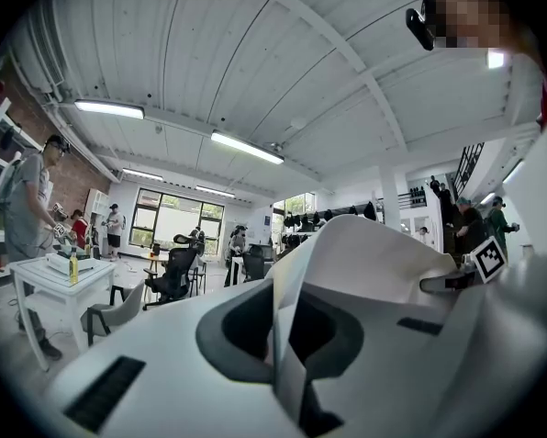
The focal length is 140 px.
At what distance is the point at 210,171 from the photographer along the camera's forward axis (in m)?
3.346

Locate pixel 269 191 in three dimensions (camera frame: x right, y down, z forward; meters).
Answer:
(-0.136, -0.920, 4.551)

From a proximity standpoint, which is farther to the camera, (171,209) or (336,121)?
(171,209)

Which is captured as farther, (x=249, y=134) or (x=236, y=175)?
(x=236, y=175)

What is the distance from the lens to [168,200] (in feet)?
12.615

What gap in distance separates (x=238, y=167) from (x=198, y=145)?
3.419 ft

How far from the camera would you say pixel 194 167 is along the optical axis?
3143 mm

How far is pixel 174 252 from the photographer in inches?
56.35

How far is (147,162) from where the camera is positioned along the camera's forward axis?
8.441 feet

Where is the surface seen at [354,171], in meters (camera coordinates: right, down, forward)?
(1.604, -0.927, 2.419)

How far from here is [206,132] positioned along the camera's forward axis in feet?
5.654

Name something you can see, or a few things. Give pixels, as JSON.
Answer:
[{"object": "cloth", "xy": [342, 263]}]

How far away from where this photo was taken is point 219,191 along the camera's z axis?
385.5 cm

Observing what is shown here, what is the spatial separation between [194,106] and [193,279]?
2661 mm

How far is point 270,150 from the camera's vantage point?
2.305 metres

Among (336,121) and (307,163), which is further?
(307,163)

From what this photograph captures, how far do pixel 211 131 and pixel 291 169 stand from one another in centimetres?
163.3

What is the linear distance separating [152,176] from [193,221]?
1900mm
